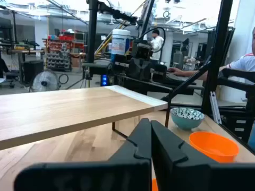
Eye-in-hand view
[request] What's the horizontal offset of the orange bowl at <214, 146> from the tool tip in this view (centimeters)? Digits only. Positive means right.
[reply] 19.7
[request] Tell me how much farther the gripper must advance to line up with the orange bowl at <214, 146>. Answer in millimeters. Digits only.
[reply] 289
